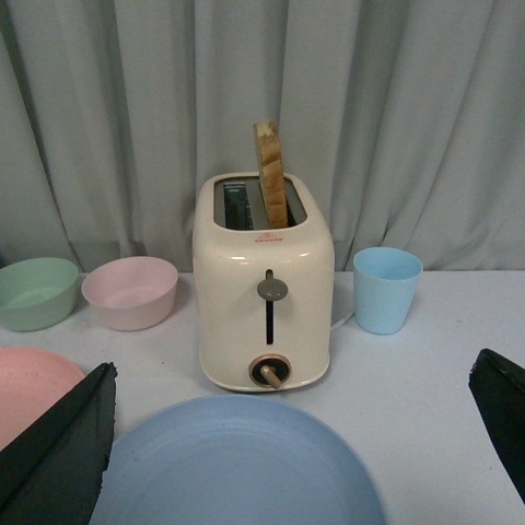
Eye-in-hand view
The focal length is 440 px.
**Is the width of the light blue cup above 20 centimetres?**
nope

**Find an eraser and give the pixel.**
not in this picture

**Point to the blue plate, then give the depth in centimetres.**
235,465, 35.8 centimetres

